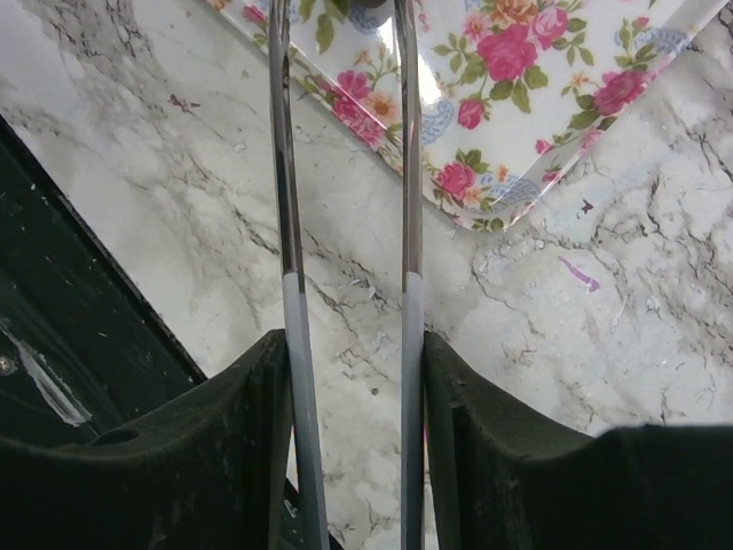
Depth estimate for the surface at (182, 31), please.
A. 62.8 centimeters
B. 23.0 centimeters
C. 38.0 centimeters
B. 23.0 centimeters
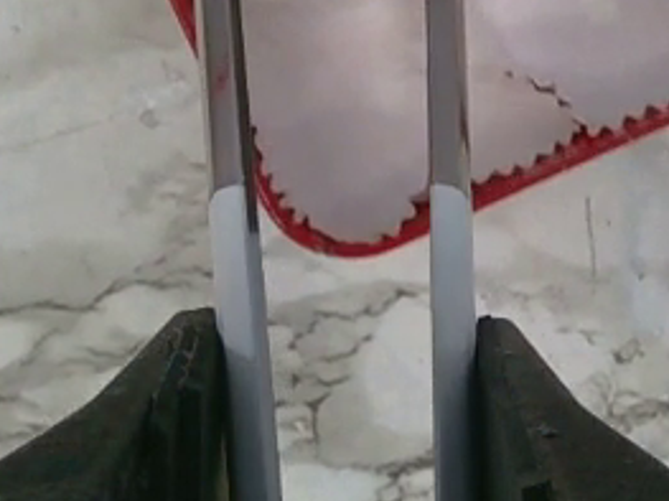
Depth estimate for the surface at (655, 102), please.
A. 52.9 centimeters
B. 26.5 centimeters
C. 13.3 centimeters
B. 26.5 centimeters
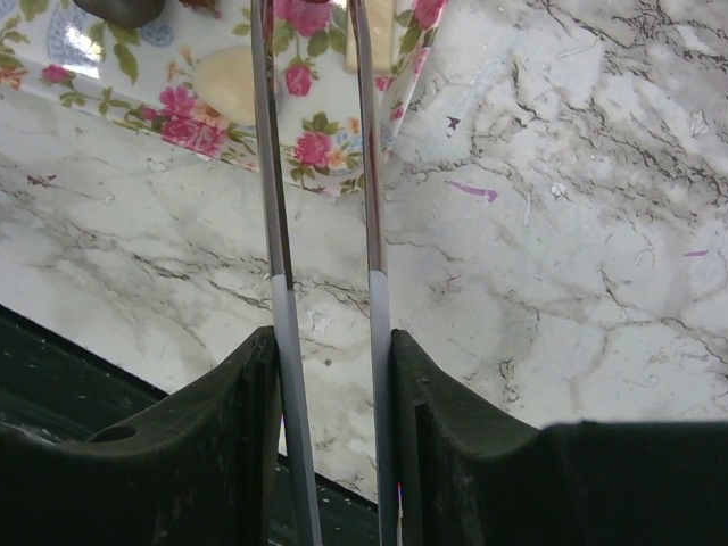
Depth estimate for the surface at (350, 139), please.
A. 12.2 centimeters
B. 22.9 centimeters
B. 22.9 centimeters
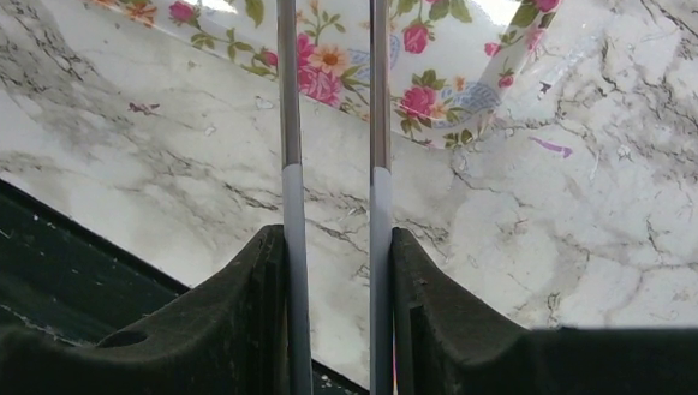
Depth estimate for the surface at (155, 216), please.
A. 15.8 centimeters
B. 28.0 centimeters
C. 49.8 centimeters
B. 28.0 centimeters
